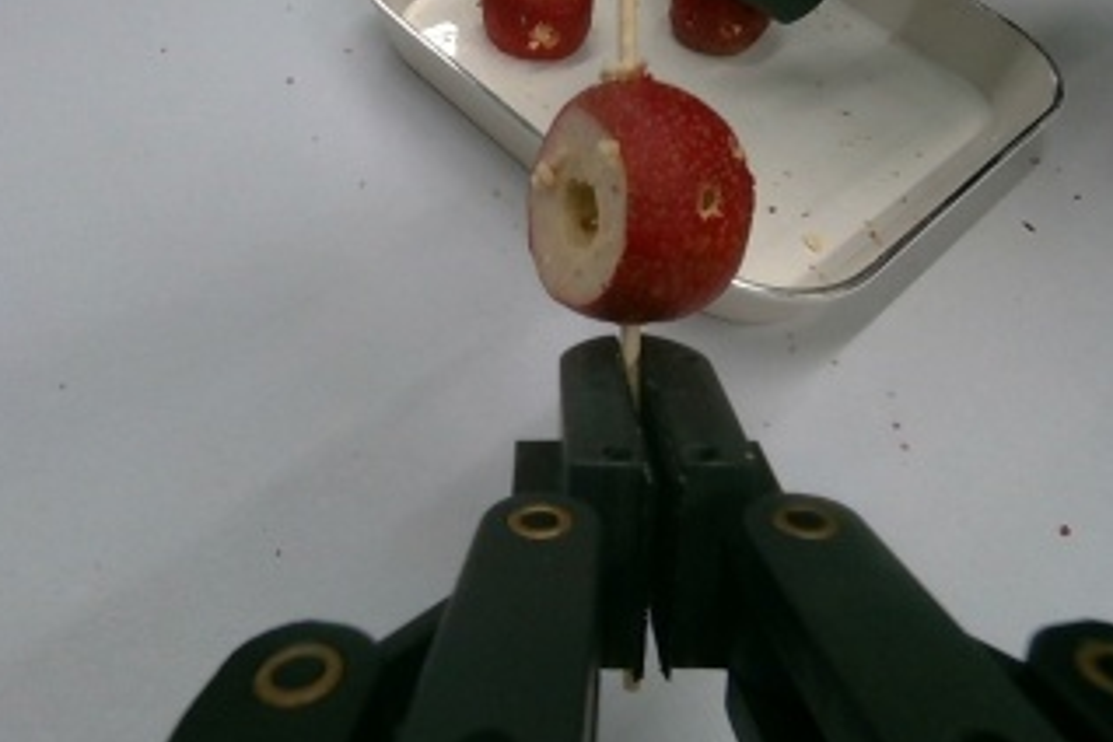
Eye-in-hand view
The white tray at [880, 103] lands on which side, left or right, if the image is flipped side-to-side? Answer in JSON.
Answer:
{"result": "left"}
If the white tray at [880, 103] were pushed to the right in the image, would it end up nearer the photo's centre? Answer in JSON.
Answer:
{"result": "no"}
